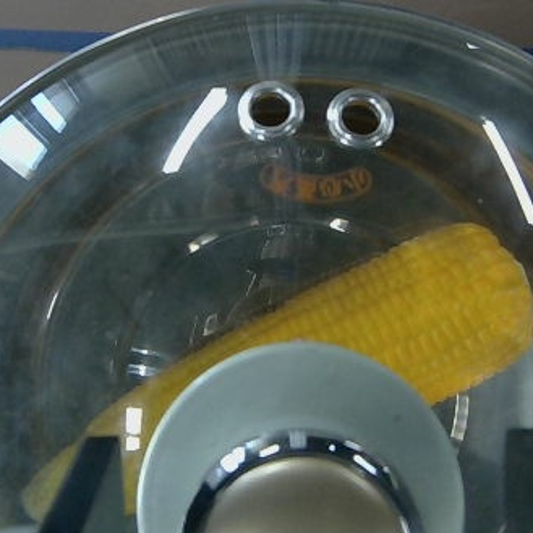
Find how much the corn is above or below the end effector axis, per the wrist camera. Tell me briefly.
Move 14 millimeters up.
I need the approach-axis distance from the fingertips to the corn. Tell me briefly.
70 millimeters more.
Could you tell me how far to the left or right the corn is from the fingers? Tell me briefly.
Close to 44 millimeters right.
